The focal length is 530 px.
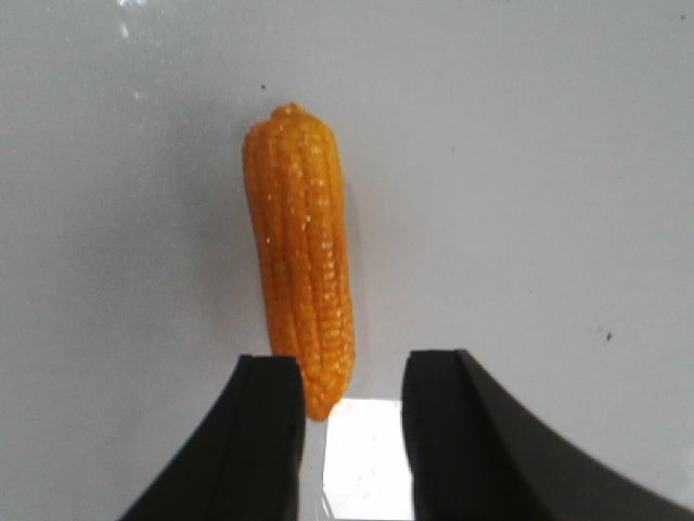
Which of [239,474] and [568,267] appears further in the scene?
[568,267]

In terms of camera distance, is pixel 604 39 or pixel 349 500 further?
pixel 604 39

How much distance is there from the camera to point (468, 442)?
0.085 metres

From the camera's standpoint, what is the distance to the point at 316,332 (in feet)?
0.750

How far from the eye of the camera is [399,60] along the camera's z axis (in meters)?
0.276

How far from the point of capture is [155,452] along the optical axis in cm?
25.5

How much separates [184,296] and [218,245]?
0.096ft

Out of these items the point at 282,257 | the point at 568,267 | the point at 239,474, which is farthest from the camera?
the point at 568,267

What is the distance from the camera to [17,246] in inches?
9.98

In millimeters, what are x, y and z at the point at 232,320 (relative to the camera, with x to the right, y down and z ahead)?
(-54, 36, 261)

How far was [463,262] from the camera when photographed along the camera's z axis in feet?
0.899

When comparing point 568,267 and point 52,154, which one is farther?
point 568,267

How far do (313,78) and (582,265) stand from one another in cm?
16.9

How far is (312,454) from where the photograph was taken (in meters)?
0.262

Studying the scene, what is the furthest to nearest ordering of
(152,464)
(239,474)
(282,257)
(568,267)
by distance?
(568,267) > (152,464) > (282,257) > (239,474)

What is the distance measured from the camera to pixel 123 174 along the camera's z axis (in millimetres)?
260

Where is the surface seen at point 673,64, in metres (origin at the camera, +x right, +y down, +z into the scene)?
(0.179, -0.099, 0.291)

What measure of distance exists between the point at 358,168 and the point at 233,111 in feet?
0.224

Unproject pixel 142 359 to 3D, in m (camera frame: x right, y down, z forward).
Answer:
(-0.096, 0.053, 0.256)

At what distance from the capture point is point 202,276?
26.1cm

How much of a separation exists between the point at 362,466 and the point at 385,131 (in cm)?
16.7

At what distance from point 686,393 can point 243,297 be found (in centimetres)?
23.6

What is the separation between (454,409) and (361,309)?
175 millimetres
